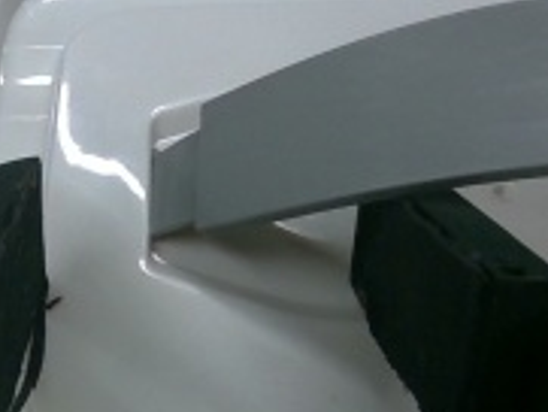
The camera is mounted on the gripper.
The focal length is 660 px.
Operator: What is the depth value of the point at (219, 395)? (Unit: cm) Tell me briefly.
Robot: Around 11.7 cm.
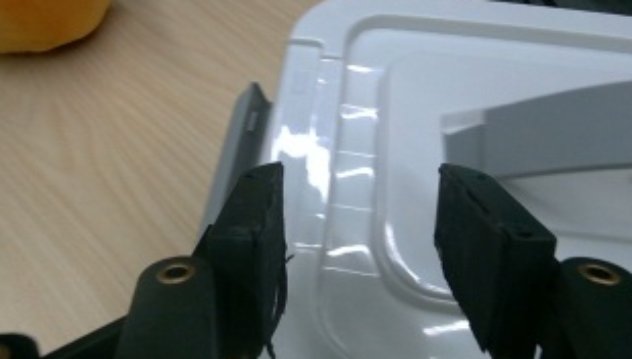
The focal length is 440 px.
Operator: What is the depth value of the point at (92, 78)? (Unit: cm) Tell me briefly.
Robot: Around 33.6 cm.
